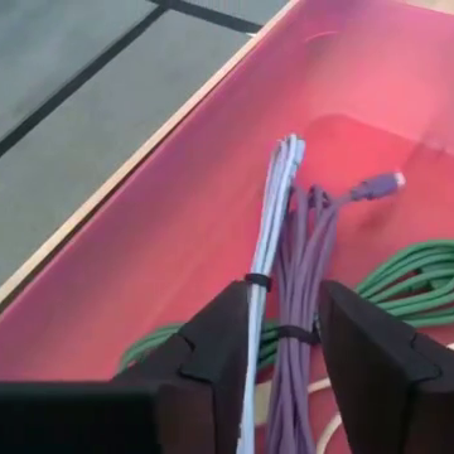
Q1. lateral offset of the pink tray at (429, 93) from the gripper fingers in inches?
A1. right 3.0

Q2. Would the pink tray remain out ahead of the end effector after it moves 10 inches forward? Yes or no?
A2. No

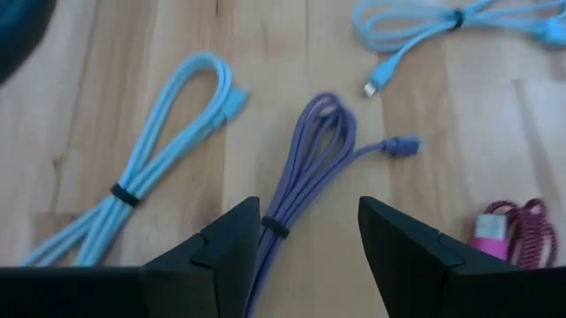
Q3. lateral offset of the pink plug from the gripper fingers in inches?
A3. right 3.4

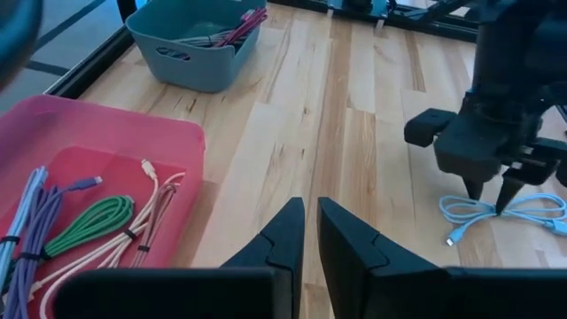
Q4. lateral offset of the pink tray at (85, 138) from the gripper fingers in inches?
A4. left 9.2

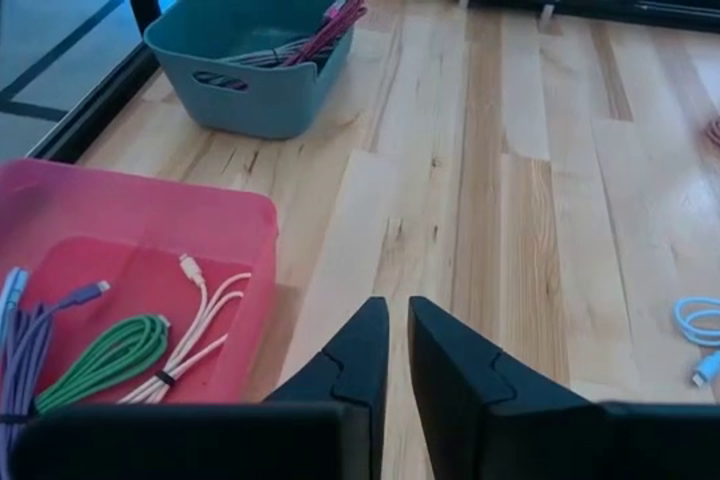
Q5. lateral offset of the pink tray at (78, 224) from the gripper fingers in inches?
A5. left 8.4

